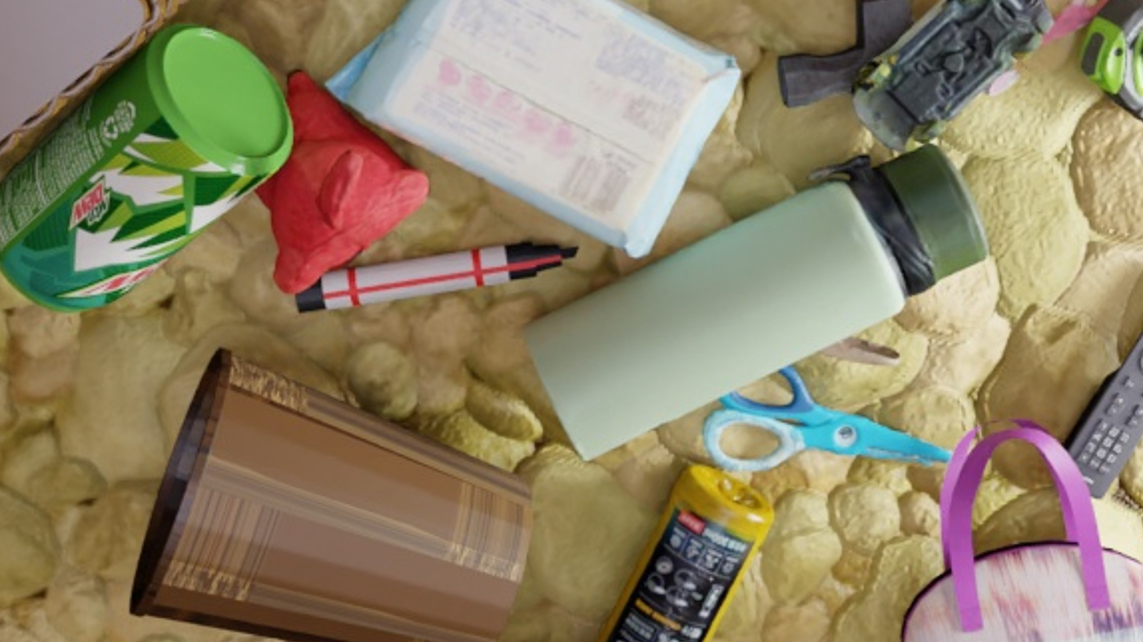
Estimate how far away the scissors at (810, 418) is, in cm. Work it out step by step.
Edges: (709, 461), (949, 449)
True span across the view ≈ 12.7 cm
Span in the image = sqrt((949 - 709)^2 + (461 - 449)^2) = 240 px
Focal length ≈ 1830 px
Depth = focal length * true span / span in the image = 1830 * 12.7 / 240 = 96.8 cm
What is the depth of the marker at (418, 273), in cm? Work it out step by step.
Edges: (294, 295), (576, 254)
True span across the view ≈ 14.6 cm
Span in the image = sqrt((576 - 294)^2 + (295 - 254)^2) = 285 px
Depth = focal length * true span / span in the image = 1830 * 14.6 / 285 = 93.7 cm
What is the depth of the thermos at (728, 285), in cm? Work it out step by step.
Edges: (546, 399), (969, 194)
True span across the view ≈ 23.6 cm
Span in the image = sqrt((969 - 546)^2 + (399 - 194)^2) = 470 px
Depth = focal length * true span / span in the image = 1830 * 23.6 / 470 = 91.9 cm
